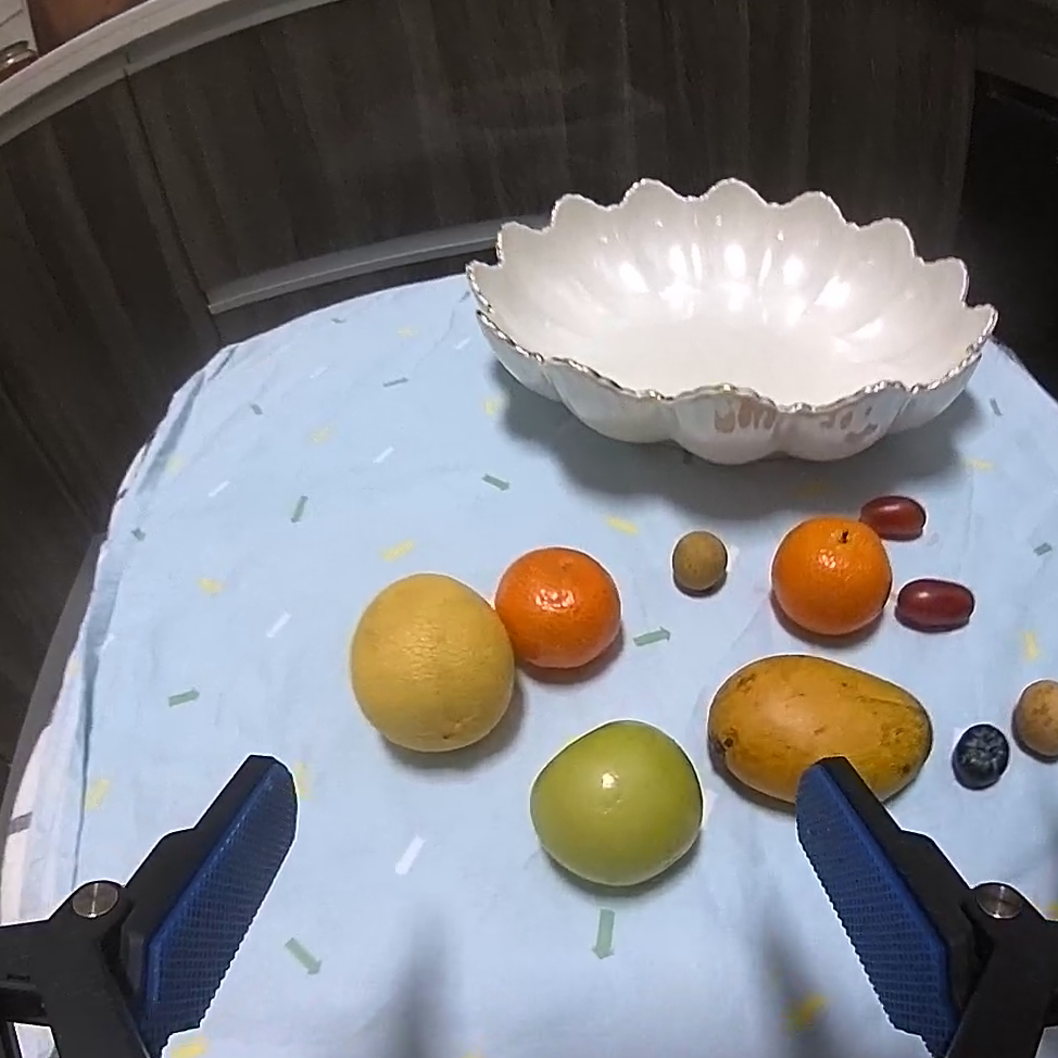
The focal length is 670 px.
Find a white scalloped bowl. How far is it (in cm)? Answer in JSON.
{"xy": [769, 406], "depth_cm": 23.1}
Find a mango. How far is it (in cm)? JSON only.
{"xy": [819, 727], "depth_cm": 18.0}
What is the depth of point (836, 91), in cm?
57.5
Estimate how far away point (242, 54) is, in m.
0.485
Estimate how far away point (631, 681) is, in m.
0.237
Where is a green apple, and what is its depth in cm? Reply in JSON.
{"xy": [616, 801], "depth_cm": 16.6}
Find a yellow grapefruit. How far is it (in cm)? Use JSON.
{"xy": [433, 659], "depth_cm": 19.5}
